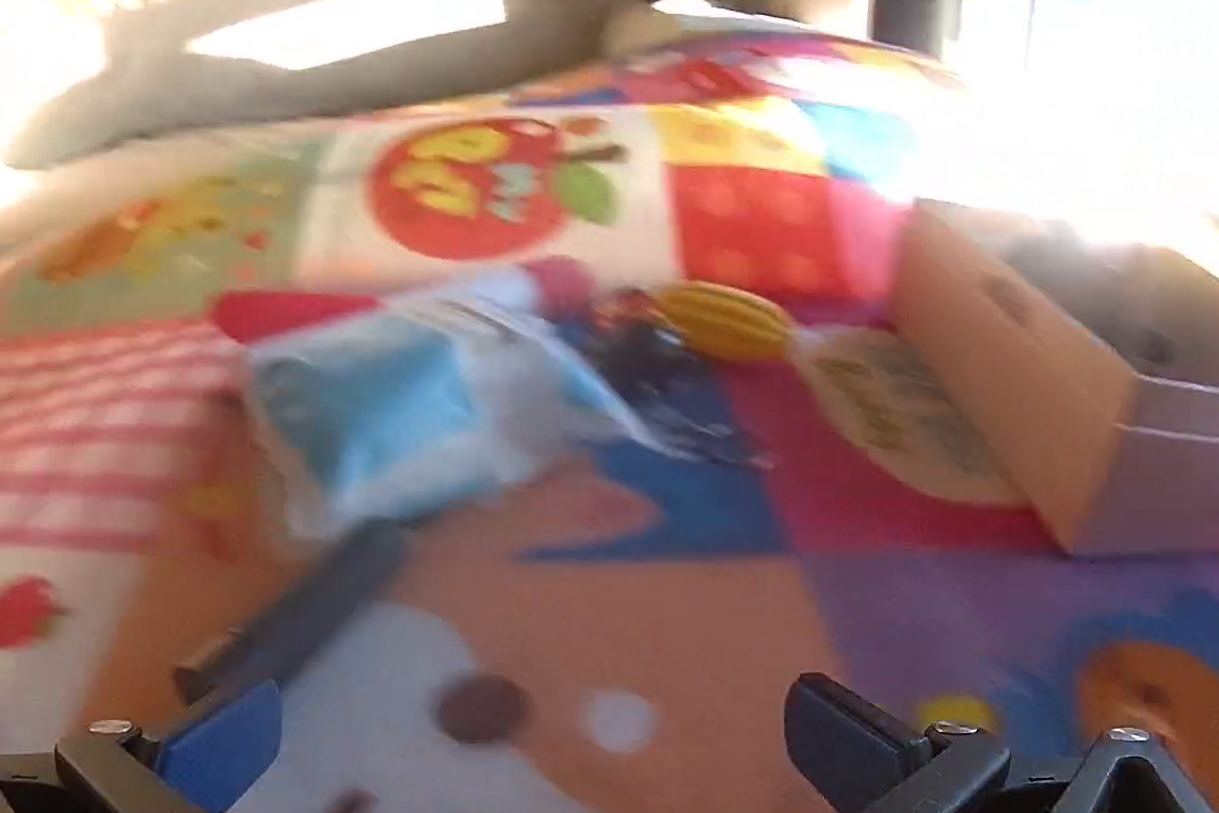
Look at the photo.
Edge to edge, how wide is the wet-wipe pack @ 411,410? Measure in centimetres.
Somewhere near 6.7 centimetres.
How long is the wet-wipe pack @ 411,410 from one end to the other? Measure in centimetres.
Roughly 10.2 centimetres.
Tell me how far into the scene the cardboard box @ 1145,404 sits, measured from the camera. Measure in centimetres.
Maybe 18.9 centimetres.
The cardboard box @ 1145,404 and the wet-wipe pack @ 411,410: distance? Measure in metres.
My estimate is 0.226 metres.
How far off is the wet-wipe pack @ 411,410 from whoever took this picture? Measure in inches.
Approximately 9.0 inches.
